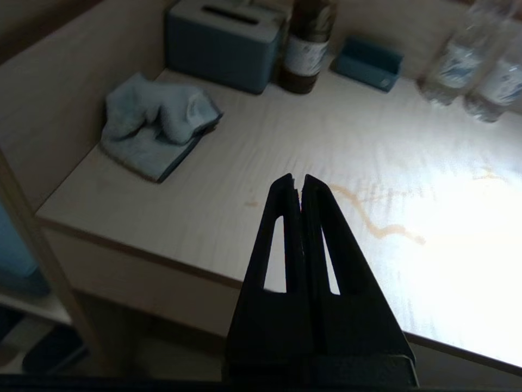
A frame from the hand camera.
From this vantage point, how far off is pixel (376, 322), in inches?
About 2.9 inches from the camera.
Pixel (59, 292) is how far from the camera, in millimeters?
Maybe 490 millimeters.
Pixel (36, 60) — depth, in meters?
Close to 0.296 meters.
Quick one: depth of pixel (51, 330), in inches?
Maybe 35.7 inches.
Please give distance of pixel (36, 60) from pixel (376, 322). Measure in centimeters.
I get 33.7 centimeters.
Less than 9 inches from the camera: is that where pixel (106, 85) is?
no
